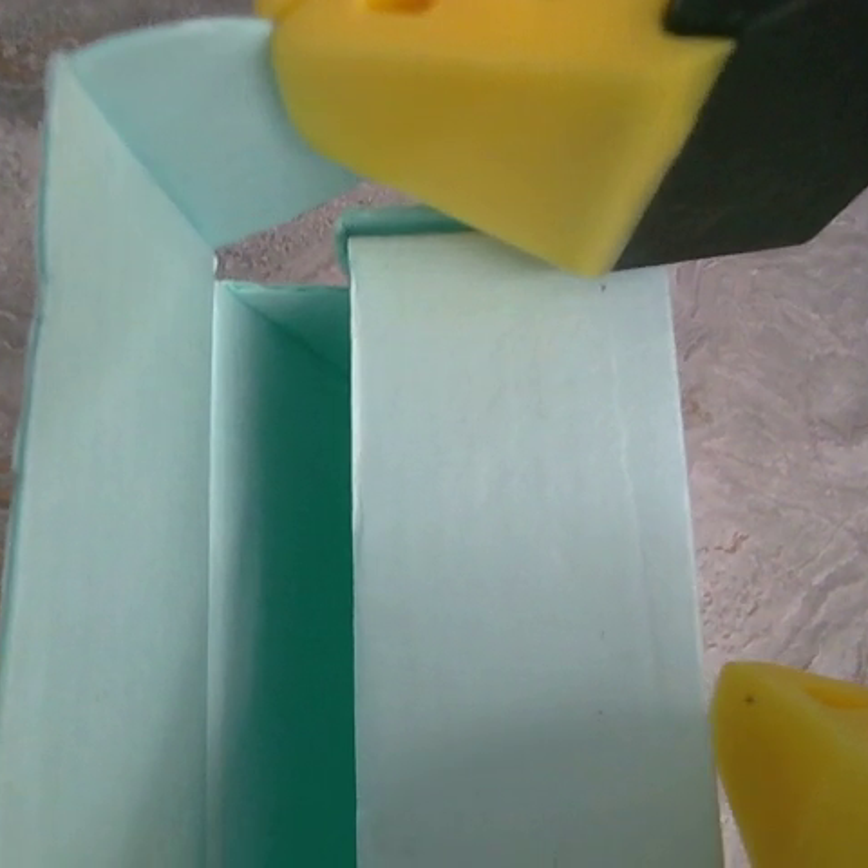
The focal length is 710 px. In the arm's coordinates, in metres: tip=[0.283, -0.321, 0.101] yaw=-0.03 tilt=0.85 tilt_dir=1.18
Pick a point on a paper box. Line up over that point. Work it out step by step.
Paper box: at (415, 543)
Going straight down, the gripper lands at: (375, 702)
Error right in the picture ≈ -0.005 m, after correcting for the viewing angle (in raw pixels, the point is right of the landing spot)
Error up in the picture ≈ 0.017 m
Picture right, in the arm's axes = (cos(yaw), sin(yaw)) = (cos(-0.03), sin(-0.03)) = (1.000, -0.030)
Picture up, in the arm's axes = (-sin(yaw), cos(yaw)) = (0.030, 1.000)
Move = error right · picture right + error up · picture up = -0.005 · (1.000, -0.030) + 0.017 · (0.030, 1.000) = (-0.004, 0.017) m
New position = tip + move = (0.283, -0.321) + (-0.004, 0.017) = (0.279, -0.304) m
Length of the move = √((-0.004)² + 0.017²) = 0.017 m
Lined up before the move (within 0.02 m)? 0.017 < 0.02, so yes
